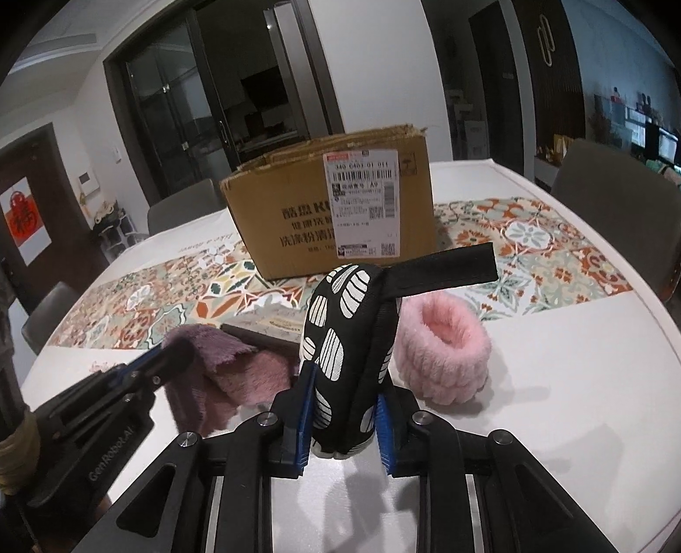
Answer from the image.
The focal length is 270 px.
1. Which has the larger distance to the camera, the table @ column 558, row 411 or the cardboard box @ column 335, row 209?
The cardboard box is further away.
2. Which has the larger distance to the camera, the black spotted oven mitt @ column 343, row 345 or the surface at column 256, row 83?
The surface at column 256, row 83 is further away.
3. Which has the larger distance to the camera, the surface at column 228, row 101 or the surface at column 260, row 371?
The surface at column 228, row 101 is further away.
